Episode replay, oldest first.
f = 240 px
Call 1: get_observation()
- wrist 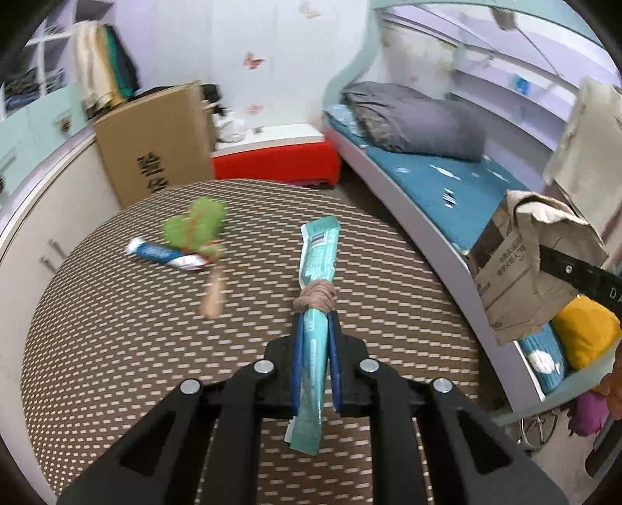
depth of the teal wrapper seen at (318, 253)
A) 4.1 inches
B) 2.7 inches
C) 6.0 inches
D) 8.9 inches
C
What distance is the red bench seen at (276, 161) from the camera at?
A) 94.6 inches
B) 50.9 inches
B
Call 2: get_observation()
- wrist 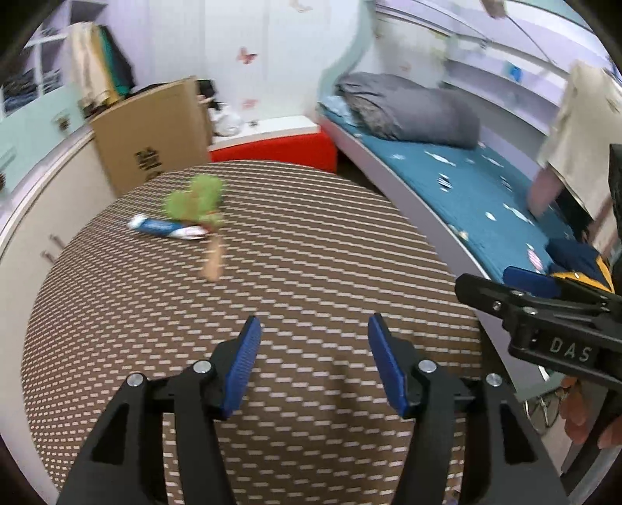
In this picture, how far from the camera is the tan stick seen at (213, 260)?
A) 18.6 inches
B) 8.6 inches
B
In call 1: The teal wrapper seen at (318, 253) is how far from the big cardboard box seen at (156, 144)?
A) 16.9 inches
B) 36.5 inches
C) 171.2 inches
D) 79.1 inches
B
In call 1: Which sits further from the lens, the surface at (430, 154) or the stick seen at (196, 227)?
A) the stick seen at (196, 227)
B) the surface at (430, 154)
B
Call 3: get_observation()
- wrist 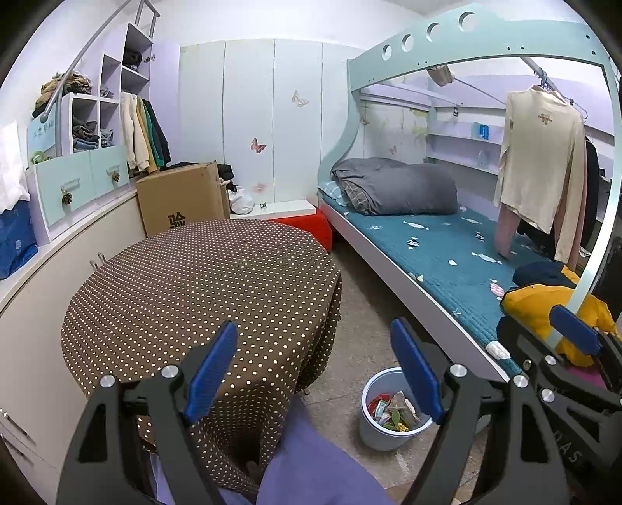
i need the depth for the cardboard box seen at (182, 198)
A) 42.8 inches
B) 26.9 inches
A
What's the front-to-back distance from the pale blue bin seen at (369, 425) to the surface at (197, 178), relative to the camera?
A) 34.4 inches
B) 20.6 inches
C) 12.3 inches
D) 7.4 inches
B
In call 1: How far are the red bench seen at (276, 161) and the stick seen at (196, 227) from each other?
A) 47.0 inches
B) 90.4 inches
A
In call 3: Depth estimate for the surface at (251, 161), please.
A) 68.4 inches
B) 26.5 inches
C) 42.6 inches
A
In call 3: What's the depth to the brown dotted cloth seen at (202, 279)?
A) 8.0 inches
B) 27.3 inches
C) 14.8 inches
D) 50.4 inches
C
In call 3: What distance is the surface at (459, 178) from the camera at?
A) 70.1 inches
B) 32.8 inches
A
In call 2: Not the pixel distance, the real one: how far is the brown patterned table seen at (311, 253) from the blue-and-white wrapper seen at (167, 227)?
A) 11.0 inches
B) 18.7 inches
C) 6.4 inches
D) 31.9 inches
C
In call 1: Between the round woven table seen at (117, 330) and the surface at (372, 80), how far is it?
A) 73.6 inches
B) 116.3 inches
A
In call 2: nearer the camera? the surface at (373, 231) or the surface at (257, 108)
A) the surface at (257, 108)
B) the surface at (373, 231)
B
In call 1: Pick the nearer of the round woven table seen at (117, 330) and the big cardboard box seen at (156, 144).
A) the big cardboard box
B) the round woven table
B
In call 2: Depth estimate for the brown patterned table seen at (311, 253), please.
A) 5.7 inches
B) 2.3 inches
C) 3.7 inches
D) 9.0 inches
D
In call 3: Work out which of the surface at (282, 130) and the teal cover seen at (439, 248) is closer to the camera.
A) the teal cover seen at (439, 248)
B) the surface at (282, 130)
A
